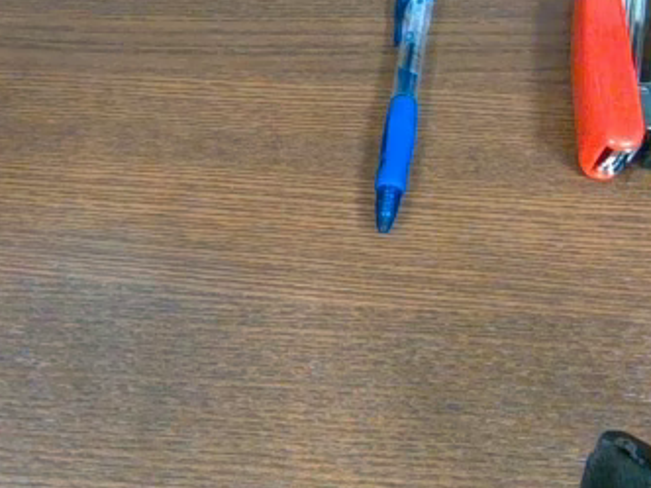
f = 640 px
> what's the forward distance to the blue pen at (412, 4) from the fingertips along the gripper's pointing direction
Estimated 213 millimetres.
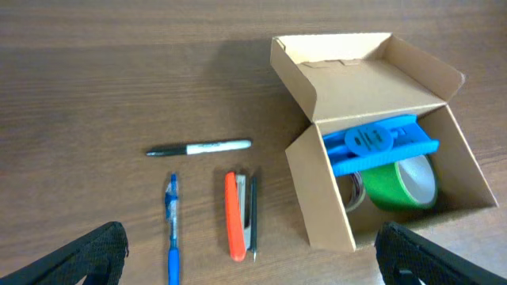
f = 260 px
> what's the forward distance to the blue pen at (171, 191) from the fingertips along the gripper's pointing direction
Estimated 187 millimetres.
